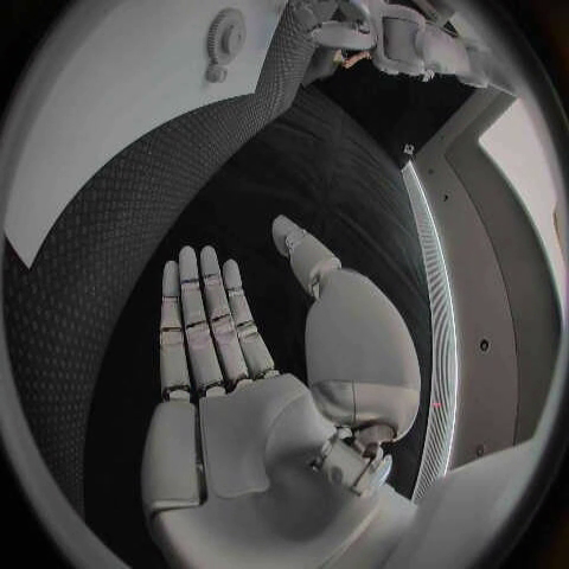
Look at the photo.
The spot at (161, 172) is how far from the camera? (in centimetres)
I'd say 14.3 cm.
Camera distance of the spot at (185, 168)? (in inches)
Roughly 7.3 in.
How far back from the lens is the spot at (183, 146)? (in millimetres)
The camera is 154 mm from the spot at (183, 146).
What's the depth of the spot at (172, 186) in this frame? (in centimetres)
Maybe 17.8 cm.
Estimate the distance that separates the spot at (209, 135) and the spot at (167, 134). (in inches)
It's about 3.8 in.
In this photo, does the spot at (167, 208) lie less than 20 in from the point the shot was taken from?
yep
